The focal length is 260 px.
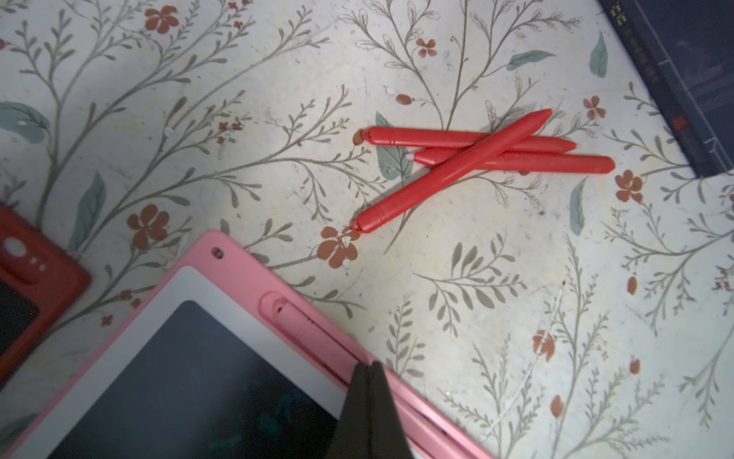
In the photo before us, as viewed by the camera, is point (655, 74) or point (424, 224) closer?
point (424, 224)

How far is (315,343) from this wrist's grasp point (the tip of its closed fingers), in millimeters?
22

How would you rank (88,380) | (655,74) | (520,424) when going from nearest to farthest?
(88,380), (520,424), (655,74)

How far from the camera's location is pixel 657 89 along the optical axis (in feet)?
0.50

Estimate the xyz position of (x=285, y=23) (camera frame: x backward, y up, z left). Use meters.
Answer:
(-0.126, 0.094, 0.040)

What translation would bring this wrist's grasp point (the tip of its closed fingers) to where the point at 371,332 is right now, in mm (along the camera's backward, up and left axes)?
(-12, 10, -2)

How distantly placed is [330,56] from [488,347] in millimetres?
148

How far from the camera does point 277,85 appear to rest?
4.72 inches

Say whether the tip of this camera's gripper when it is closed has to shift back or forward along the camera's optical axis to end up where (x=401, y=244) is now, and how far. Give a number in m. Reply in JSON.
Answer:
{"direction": "forward", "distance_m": 0.021}

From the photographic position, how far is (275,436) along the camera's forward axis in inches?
3.68

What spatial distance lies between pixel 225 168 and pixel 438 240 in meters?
0.10

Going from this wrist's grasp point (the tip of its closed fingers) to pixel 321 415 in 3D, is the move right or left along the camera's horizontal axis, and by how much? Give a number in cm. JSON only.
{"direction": "left", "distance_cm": 1.7}

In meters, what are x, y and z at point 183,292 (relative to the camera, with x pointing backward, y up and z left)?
(-0.097, -0.023, 0.069)

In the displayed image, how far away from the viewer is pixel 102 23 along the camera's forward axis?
0.11 m

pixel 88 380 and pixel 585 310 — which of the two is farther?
pixel 585 310

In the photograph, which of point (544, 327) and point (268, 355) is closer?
point (268, 355)

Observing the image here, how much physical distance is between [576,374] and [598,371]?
0.041ft

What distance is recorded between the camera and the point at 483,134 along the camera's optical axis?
13.0cm

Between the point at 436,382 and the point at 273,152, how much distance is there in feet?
0.38

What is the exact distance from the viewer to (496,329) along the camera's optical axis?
0.12 metres

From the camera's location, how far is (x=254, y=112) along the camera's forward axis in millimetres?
116

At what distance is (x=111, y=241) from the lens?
9.9 centimetres

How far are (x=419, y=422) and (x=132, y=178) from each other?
0.15 meters

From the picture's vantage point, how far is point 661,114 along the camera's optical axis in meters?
0.15

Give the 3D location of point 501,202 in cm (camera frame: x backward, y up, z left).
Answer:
(-12.8, 1.2, -6.7)

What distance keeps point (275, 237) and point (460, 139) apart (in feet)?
0.32

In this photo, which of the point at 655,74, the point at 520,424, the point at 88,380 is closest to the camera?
the point at 88,380
